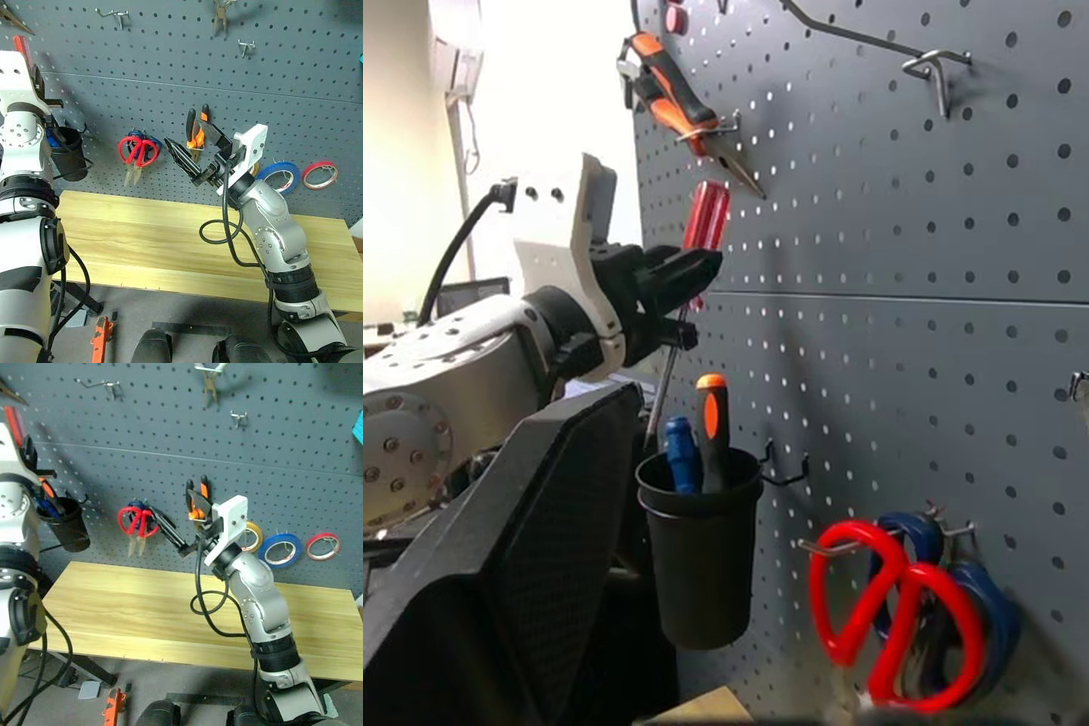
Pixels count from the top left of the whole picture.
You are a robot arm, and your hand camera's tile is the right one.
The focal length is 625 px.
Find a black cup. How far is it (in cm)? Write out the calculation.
Pixel: (696, 560)
Edges: (653, 555), (753, 545)
Size in the image = sqrt((753 - 653)^2 + (555 - 545)^2) = 100 px
Physical size: about 6.8 cm
Depth = focal length * physical size / size in the image = 625 * 6.8 / 100 = 42.5 cm
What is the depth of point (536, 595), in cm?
6.7
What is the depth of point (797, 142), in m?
0.383
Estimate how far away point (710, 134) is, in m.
0.431
